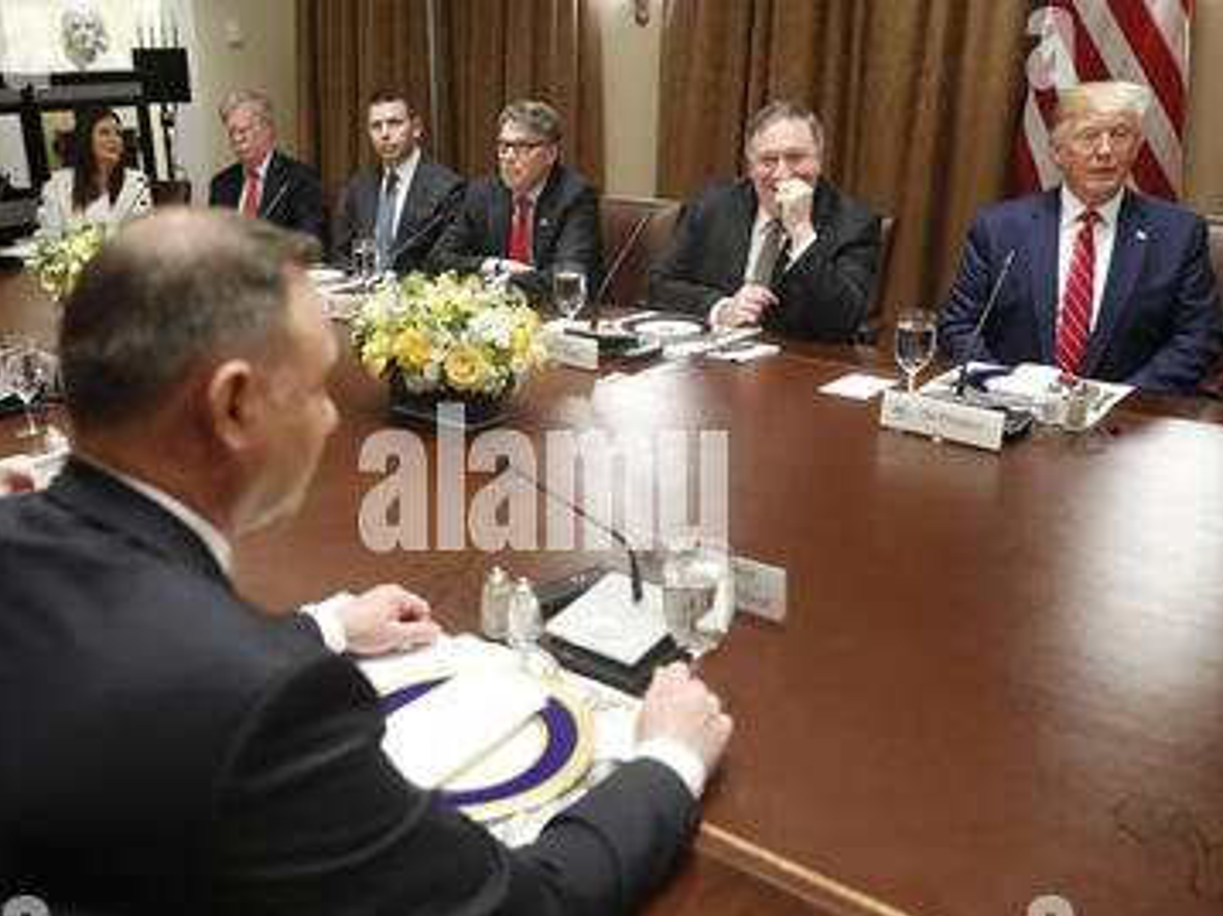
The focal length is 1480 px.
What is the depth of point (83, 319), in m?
1.35
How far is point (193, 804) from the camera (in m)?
1.25
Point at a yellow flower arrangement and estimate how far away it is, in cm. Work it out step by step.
Location: (449, 336)
Opposite edges: (353, 326), (548, 353)
Span in pixels = sqrt((548 - 353)^2 + (353 - 326)^2) = 197 px
True span ≈ 31.6 cm
Distance = focal length * true span / span in pixels = 1480 * 31.6 / 197 = 237.4 cm
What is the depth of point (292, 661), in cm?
127.2
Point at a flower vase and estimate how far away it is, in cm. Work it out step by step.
Location: (445, 408)
Opposite edges: (391, 398), (503, 415)
Span in pixels = sqrt((503 - 391)^2 + (415 - 398)^2) = 113 px
True span ≈ 18.8 cm
Distance = focal length * true span / span in pixels = 1480 * 18.8 / 113 = 246.2 cm
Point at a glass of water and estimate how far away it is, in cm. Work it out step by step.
Location: (698, 593)
Opposite edges: (695, 538), (695, 668)
Span in pixels = 668 - 538 = 130 px
True span ≈ 14.5 cm
Distance = focal length * true span / span in pixels = 1480 * 14.5 / 130 = 165.1 cm
